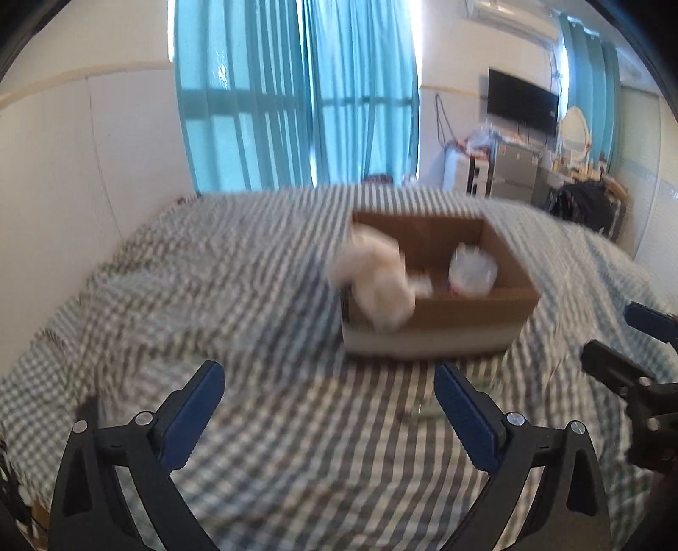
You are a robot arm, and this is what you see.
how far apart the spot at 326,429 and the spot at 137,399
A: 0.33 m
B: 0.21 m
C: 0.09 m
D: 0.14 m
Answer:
B
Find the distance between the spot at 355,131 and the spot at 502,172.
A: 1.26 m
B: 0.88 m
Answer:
A
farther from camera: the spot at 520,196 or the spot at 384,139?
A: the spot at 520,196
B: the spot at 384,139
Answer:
B
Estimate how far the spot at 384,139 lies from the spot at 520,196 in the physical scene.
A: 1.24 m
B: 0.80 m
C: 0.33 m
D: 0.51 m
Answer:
A
